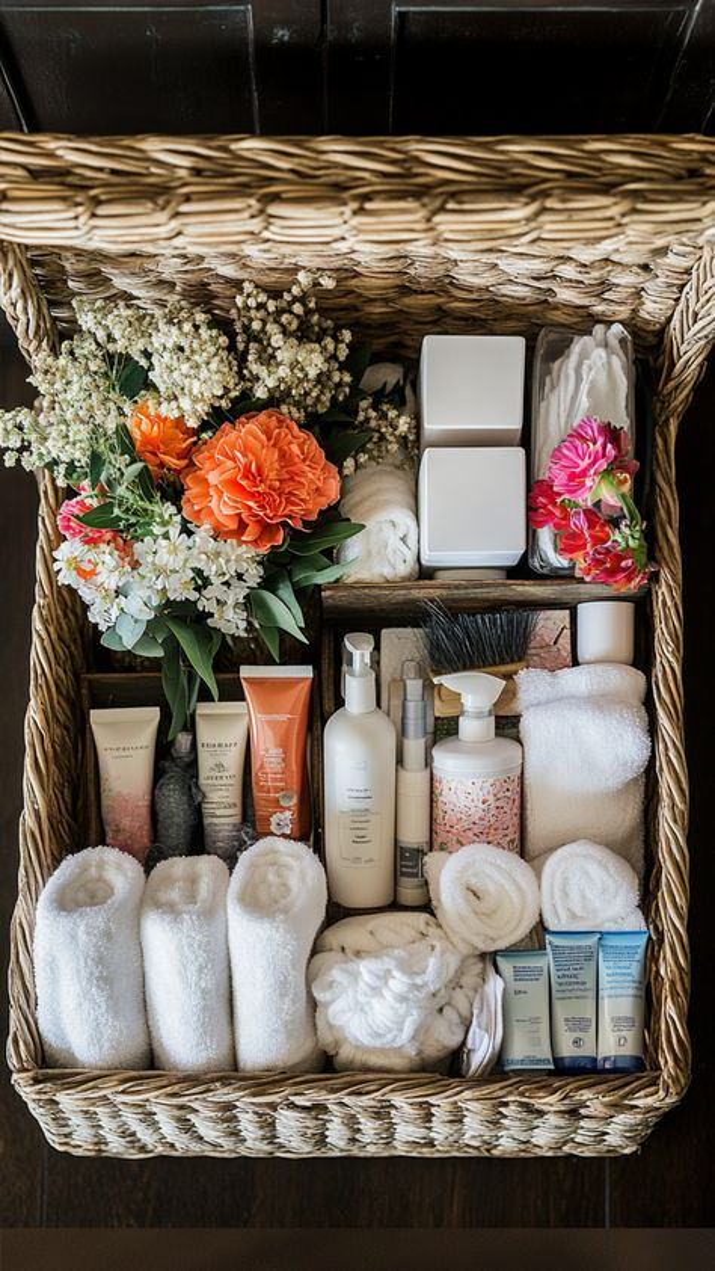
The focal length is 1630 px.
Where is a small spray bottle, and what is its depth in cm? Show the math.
Pixel: (414, 791)
Edges: (411, 903), (414, 661)
Span in the image = sqrt((414 - 411)**2 + (903 - 661)**2) = 242 px
Actual span ~ 16.5 cm
Depth = focal length * actual span / span in the image = 1630 * 16.5 / 242 = 111.1 cm
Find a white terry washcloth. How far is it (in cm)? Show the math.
Pixel: (273, 956)
Edges: (273, 1070), (276, 838)
Span in the image = sqrt((276 - 273)**2 + (1070 - 838)**2) = 232 px
Actual span ~ 15.0 cm
Depth = focal length * actual span / span in the image = 1630 * 15.0 / 232 = 105.4 cm
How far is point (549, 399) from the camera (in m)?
1.102
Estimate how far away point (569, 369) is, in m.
1.090
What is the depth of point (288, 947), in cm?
104.2
